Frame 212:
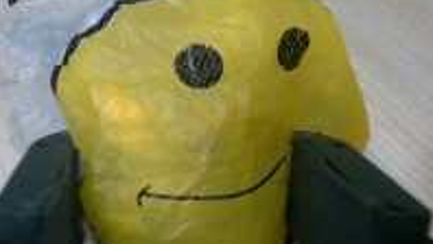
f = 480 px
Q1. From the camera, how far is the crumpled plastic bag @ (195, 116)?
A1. ~2.9 inches

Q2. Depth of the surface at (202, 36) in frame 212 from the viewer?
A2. ~3.1 inches

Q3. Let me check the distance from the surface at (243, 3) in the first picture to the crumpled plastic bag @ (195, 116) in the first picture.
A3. ~0.8 inches

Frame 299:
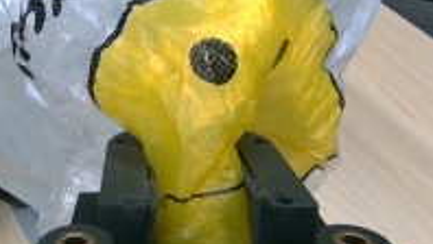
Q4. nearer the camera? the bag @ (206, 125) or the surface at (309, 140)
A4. The bag @ (206, 125)

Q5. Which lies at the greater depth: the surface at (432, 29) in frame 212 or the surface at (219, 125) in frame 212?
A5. The surface at (432, 29) in frame 212

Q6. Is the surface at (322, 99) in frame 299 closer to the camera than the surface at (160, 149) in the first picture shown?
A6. No

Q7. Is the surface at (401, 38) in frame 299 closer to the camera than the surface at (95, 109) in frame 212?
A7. No

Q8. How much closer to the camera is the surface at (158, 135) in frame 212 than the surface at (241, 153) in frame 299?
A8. 0.8 inches

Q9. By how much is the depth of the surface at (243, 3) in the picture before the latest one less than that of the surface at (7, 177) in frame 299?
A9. 6.2 inches

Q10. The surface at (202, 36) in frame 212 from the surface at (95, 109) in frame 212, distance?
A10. ~0.8 inches

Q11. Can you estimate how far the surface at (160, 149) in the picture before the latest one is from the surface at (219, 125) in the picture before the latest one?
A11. ~0.4 inches

